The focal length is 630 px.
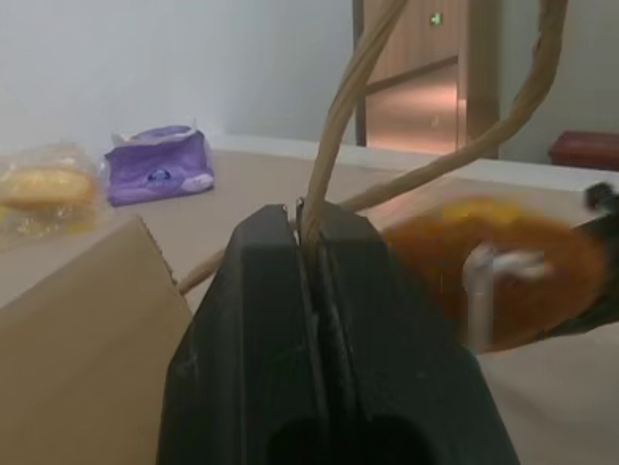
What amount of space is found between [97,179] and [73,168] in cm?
3.3

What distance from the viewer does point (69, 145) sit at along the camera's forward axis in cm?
62.7

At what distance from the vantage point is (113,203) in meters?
0.678

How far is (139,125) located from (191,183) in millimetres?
194

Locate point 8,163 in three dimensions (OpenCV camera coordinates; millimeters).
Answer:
(-304, -70, 603)

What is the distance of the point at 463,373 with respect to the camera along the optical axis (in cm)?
6.6

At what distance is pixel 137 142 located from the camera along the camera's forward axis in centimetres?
70.2

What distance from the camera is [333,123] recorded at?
97 mm

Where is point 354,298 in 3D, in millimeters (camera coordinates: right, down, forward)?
(5, 7, 69)

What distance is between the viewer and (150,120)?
0.856m

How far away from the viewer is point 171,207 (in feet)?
2.208

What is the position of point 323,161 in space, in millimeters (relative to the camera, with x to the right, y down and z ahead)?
(2, -11, 96)

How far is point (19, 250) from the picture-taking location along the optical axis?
575mm

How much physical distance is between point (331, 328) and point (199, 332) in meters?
0.014

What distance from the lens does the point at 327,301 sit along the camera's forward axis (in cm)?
7.0
